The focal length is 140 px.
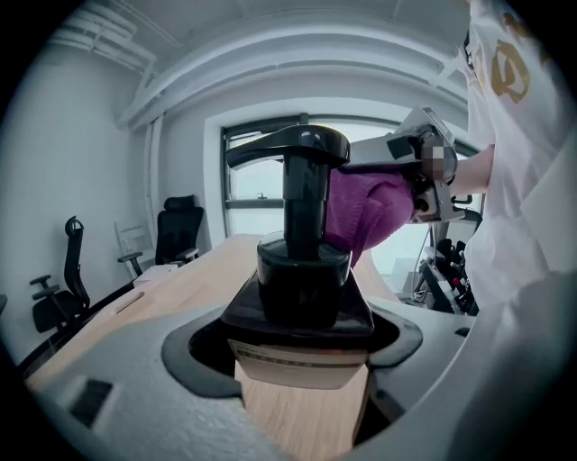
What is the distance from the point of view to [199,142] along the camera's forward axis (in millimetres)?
1014

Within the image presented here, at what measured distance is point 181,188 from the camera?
1.168 meters

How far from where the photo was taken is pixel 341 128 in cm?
109.1

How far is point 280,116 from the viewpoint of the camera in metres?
1.096

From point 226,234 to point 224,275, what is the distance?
4.064 feet

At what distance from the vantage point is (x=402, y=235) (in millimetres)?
1222

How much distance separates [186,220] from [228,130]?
105.0 centimetres

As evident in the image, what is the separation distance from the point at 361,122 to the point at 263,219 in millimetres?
1408

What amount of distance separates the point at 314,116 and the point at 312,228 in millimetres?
1484

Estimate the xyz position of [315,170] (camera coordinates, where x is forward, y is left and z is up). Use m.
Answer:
(0.069, -0.012, 0.032)

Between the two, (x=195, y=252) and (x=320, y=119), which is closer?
(x=195, y=252)

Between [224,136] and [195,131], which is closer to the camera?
[195,131]

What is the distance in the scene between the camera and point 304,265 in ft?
0.216

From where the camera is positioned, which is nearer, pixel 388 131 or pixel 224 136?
pixel 388 131

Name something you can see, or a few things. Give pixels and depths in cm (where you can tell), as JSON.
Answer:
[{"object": "black soap dispenser", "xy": [302, 270]}, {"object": "cloth", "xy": [365, 212], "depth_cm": 9.2}]

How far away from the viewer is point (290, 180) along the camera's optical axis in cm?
7.3

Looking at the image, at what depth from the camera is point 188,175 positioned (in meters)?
1.116

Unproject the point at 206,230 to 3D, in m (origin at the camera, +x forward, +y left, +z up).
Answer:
(1.226, 0.874, 0.009)
